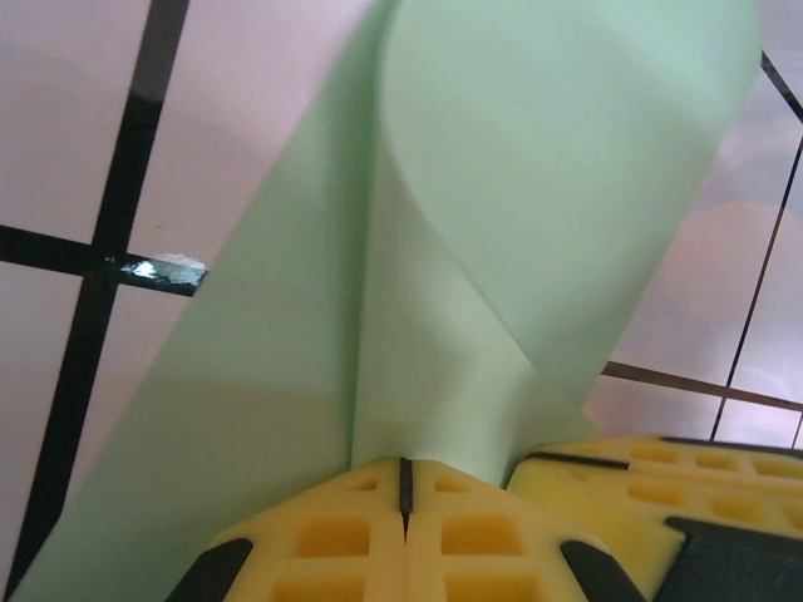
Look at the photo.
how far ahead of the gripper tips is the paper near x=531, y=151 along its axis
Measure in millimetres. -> 34 mm.
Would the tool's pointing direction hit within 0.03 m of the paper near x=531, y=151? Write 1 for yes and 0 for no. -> 0
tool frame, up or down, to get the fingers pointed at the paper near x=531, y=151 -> Up.
